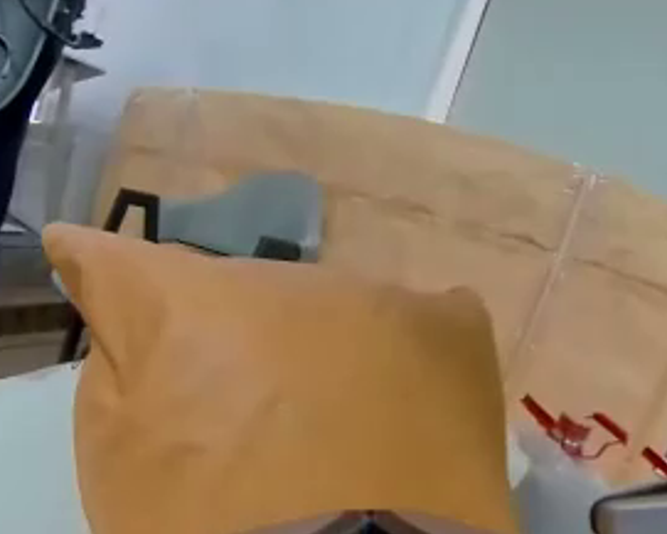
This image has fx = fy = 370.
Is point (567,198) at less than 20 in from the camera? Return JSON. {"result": false}
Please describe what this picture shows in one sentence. A tan-orange, cushion-like object with pointed corners fills the foreground, in front of a grey and black item and a broad brown paper-like covering in an indoor space.
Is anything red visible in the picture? Yes, at the lower right.
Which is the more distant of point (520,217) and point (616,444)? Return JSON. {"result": "point (520,217)"}
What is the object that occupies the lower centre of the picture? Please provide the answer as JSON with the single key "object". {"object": "tan-orange cushion-like item"}
